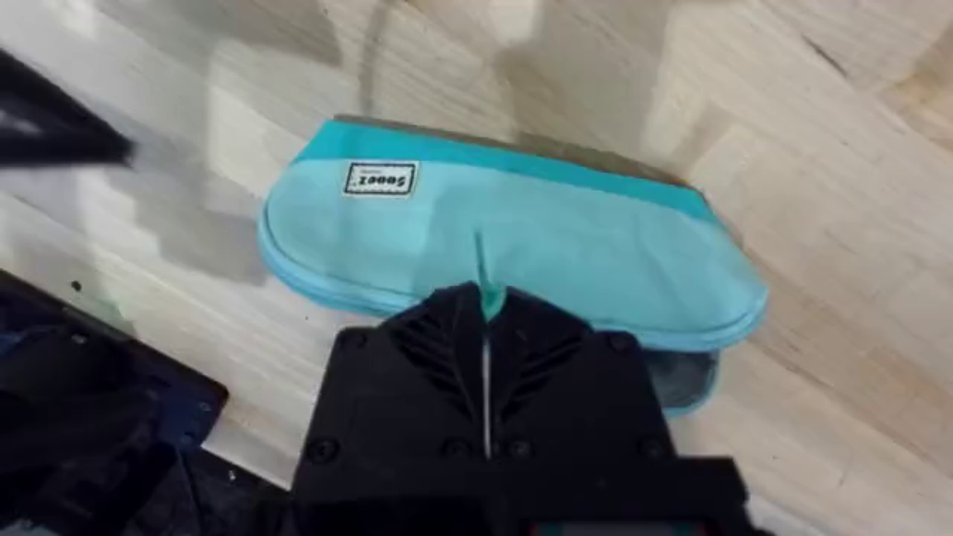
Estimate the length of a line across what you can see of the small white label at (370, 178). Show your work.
Physical size ≈ 3.2 cm
Opposite edges: (346, 178), (413, 178)
Size in the image = 413 − 346 = 67 px
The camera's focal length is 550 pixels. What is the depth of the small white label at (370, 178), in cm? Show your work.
Depth = focal length × physical size / size in the image = 550 × 3.2 / 67 = 26.3 cm
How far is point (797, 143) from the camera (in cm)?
27.1
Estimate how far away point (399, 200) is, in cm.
23.8
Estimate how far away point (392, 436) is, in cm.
13.2
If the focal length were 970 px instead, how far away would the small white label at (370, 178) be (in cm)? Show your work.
Depth = focal length × physical size / size in the image = 970 × 3.2 / 67 = 46.3 cm
